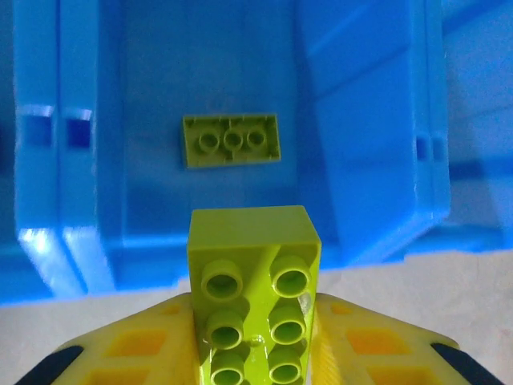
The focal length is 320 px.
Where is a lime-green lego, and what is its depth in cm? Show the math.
Position in the image: (253, 257)
Opposite edges: (191, 295), (314, 295)
Apparent size = 314 - 191 = 123 px
Physical size ≈ 3.0 cm
Depth = focal length · physical size / apparent size = 320 · 3.0 / 123 = 7.8 cm
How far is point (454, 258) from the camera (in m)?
0.30
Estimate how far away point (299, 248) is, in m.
0.07
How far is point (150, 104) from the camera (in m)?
0.21
